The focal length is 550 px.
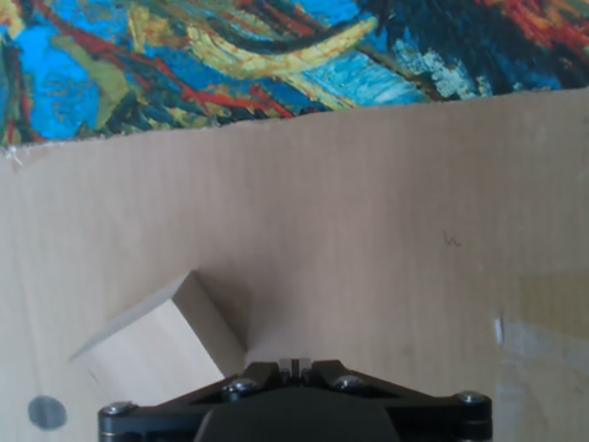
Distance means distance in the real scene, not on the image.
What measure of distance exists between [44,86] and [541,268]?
0.308m

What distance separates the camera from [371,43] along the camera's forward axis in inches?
12.48

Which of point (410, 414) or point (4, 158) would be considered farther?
point (4, 158)

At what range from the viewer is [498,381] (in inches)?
13.44

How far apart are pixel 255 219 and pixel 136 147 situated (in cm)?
7.8

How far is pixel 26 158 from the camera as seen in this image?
31.5 centimetres

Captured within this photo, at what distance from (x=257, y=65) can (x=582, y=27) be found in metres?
0.191

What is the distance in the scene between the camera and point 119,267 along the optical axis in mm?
322

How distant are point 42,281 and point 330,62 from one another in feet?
0.682

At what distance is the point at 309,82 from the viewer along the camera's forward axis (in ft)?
1.045

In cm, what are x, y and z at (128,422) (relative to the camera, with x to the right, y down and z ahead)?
(-3.4, 4.1, 11.4)

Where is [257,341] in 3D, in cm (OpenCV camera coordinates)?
(-2.2, 7.2, 33.1)

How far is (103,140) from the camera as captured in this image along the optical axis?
315 mm

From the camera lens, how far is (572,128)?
0.324m

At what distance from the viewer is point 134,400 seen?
270 mm

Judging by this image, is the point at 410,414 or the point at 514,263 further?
the point at 514,263

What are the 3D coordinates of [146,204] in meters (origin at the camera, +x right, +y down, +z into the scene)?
(-0.084, -0.009, 0.319)

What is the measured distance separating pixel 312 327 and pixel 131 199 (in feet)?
0.422

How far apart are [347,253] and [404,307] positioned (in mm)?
48

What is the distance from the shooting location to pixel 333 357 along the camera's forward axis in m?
0.332
